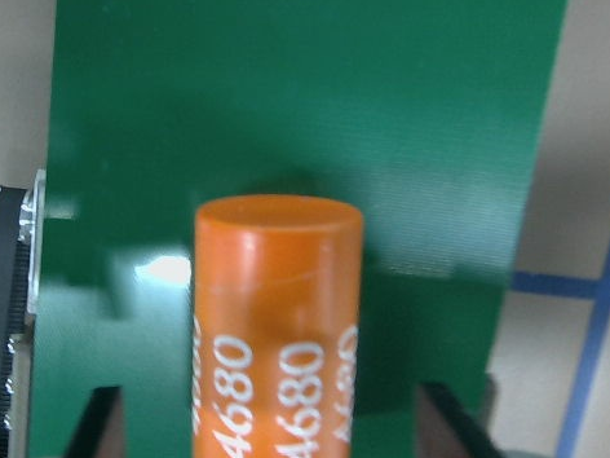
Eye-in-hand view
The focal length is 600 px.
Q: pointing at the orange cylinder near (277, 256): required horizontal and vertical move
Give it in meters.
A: right by 0.002 metres / up by 0.044 metres
